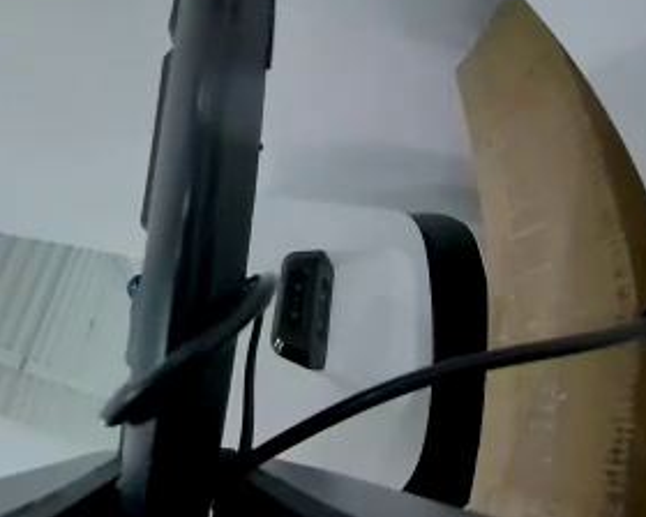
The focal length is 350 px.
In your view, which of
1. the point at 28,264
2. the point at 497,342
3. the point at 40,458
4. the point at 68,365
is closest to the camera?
the point at 497,342

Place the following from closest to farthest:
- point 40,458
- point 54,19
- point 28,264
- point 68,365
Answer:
point 54,19 < point 40,458 < point 28,264 < point 68,365

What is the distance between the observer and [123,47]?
46.8cm

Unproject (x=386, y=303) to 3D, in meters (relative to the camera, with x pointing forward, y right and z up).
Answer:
(0.486, 0.085, -0.058)

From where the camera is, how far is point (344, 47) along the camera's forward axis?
50.2 cm

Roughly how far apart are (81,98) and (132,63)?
15.5 cm

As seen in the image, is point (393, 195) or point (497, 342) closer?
point (497, 342)

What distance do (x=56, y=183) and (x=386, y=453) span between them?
1.00 metres

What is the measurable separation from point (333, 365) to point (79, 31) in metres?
0.64

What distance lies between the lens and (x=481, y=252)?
57.4cm

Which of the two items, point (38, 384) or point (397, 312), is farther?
point (38, 384)

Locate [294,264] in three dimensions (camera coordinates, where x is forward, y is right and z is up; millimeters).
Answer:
(479, -38, -7)

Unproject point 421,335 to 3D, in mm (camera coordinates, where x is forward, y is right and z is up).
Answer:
(467, 128, -96)

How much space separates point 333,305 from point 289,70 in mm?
369

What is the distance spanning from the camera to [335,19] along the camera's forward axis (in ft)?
1.52

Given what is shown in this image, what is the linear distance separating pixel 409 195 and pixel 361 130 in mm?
212

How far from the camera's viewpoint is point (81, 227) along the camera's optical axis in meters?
1.00

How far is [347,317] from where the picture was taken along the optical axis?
46.9 centimetres

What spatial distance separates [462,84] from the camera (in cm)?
48.3

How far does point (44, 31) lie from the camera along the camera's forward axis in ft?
1.34

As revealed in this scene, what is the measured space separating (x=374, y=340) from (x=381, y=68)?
0.40m

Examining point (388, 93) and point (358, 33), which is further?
point (388, 93)

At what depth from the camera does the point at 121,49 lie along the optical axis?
47.1 cm
